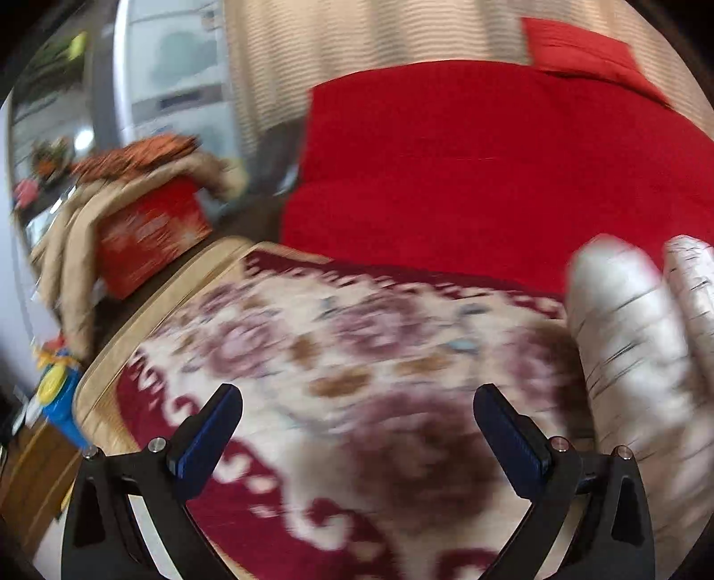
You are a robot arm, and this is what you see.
| distance from camera to the point at (521, 461) (centimeters) | 7 |
| farther object (the point at (440, 255) | the point at (314, 324)) | point at (440, 255) |
| the point at (506, 154) vs the point at (324, 396) closest | point at (324, 396) |
| camera depth of the point at (382, 540) (centimeters) | 14 |
| the point at (214, 341) observed depth (centimeters) | 36 |
